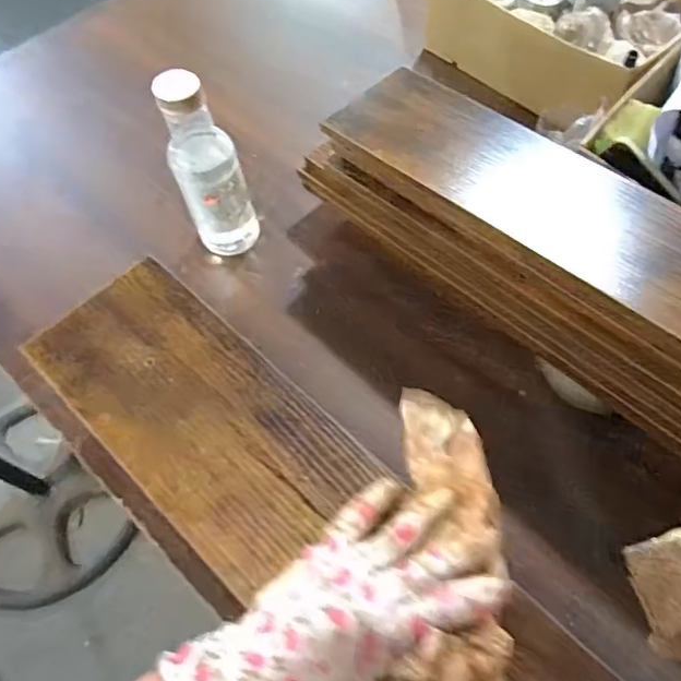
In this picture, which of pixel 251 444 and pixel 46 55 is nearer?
pixel 251 444

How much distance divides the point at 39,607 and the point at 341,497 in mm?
1146

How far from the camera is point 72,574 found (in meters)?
1.326

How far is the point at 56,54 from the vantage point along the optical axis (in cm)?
88.8

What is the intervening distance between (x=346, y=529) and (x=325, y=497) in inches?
1.27

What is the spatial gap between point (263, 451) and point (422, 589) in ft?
0.468

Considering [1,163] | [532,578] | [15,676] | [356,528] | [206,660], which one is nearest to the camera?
[206,660]

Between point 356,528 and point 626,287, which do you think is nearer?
point 356,528

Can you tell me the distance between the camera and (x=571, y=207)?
0.494 m

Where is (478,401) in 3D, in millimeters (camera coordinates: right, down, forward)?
(141, 58, 605)

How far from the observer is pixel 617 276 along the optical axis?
1.521ft

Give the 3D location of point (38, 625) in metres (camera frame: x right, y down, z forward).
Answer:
(-0.578, 0.548, 1.285)

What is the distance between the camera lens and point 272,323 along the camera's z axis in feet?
2.112

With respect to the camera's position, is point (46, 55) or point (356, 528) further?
point (46, 55)

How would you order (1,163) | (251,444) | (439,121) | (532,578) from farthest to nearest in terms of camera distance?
1. (1,163)
2. (439,121)
3. (532,578)
4. (251,444)

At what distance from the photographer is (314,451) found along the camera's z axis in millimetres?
427

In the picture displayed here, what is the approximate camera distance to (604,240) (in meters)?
0.476

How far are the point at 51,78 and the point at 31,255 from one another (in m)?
0.298

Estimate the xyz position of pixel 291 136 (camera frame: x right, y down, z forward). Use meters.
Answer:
(-0.059, -0.266, 0.781)

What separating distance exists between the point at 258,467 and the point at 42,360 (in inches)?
7.34

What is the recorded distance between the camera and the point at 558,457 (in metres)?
0.564

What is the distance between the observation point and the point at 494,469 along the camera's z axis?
0.587 m

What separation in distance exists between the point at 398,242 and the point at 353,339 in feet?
0.375
